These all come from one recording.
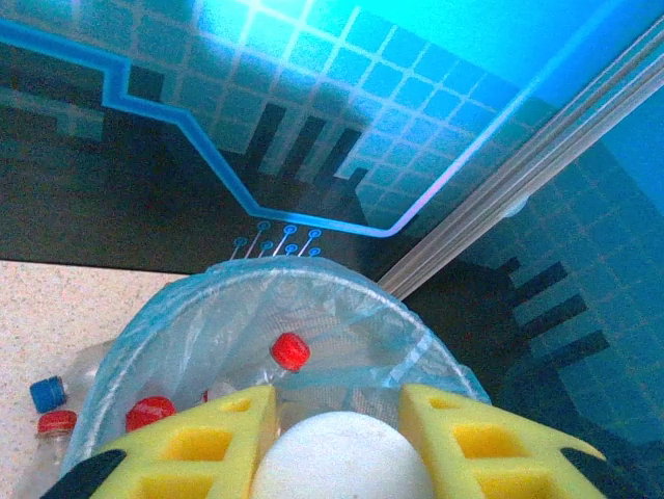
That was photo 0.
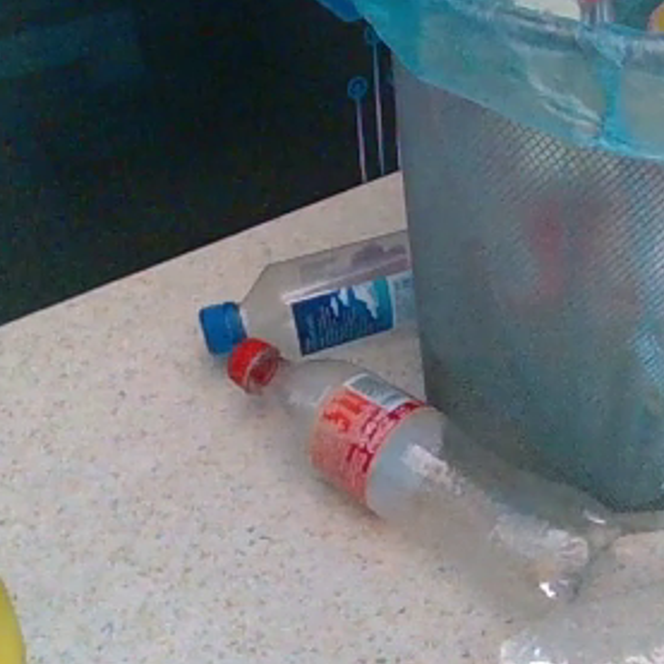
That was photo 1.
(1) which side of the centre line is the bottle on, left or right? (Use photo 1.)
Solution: right
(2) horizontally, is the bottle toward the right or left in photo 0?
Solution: left
